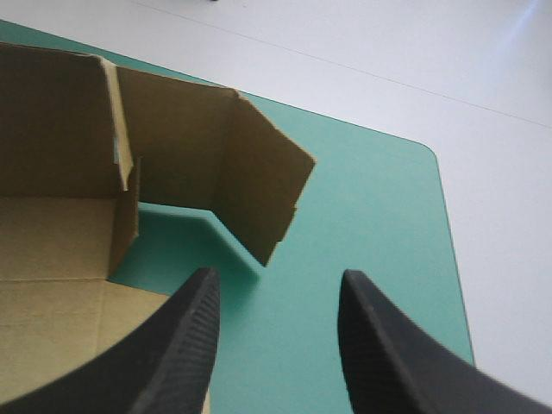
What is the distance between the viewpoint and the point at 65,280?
0.411 meters

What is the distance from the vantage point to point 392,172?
666 millimetres

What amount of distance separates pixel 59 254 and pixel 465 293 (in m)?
0.472

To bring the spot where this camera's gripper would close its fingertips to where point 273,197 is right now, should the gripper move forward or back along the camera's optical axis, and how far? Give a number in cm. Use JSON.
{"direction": "forward", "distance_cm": 30.6}

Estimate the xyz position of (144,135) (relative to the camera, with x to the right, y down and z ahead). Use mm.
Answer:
(-130, -51, 424)

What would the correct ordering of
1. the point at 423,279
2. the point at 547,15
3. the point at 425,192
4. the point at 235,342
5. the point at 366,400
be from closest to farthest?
the point at 366,400 < the point at 235,342 < the point at 423,279 < the point at 425,192 < the point at 547,15

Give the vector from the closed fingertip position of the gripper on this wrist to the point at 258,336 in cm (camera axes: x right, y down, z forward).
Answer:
(-1.8, 11.9, 31.0)

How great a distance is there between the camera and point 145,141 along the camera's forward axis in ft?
1.413

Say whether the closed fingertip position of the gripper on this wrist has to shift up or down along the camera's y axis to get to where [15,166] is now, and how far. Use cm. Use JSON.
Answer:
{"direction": "up", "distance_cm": 5.2}

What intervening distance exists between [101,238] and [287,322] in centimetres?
21.4

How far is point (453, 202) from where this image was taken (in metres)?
0.655

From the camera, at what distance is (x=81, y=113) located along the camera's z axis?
379mm

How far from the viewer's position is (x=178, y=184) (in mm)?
483

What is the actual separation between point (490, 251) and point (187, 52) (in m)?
0.577

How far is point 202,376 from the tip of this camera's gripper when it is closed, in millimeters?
31

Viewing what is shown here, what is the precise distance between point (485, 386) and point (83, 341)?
15.16 inches

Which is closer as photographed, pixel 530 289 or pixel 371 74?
pixel 530 289

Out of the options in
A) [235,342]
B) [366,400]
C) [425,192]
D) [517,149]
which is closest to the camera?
[366,400]

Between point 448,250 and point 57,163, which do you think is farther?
point 448,250

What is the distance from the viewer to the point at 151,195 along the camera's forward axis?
1.606ft

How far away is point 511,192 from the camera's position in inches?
27.95

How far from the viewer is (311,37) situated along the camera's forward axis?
89.5 centimetres

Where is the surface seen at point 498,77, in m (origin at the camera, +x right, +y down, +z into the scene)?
(0.513, -0.252, 0.987)

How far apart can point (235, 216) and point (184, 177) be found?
0.240 feet

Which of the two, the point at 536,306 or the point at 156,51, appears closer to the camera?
the point at 536,306

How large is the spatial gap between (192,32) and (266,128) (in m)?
0.477

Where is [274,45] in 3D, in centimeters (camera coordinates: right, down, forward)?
(-0.1, -27.7, 83.5)
